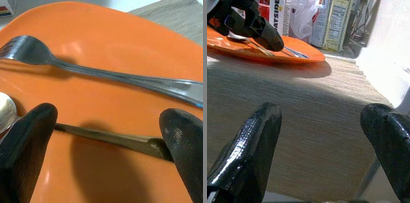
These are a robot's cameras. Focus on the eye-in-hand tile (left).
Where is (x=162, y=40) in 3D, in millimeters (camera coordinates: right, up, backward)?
(54, 55, -156)

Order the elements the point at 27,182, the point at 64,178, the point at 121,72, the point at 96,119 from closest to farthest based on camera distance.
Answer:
the point at 27,182 → the point at 64,178 → the point at 96,119 → the point at 121,72

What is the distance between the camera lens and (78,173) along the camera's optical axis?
0.10 metres

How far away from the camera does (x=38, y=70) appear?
147 millimetres

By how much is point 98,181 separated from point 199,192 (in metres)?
0.05

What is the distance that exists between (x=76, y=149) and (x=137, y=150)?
0.04 metres

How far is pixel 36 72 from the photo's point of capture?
0.15 meters

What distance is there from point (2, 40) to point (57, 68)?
68mm

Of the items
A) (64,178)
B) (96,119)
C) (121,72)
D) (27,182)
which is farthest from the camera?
(121,72)

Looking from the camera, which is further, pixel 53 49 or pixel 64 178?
pixel 53 49

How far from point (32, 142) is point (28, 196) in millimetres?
22

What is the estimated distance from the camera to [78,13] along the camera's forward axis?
0.587 ft

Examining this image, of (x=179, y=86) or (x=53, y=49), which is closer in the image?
(x=179, y=86)

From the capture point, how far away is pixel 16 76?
0.14 m

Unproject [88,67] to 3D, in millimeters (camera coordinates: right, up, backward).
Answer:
(-11, 28, -141)

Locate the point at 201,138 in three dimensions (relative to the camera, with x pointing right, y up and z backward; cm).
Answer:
(4.0, -1.5, -7.1)

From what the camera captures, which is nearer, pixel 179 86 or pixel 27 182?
pixel 27 182

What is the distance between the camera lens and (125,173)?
0.335 ft

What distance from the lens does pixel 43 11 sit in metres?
0.18

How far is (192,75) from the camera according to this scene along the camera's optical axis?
0.14 meters

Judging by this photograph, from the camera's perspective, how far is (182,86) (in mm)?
130

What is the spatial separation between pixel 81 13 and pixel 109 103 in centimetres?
10.8

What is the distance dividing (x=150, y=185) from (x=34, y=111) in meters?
0.07
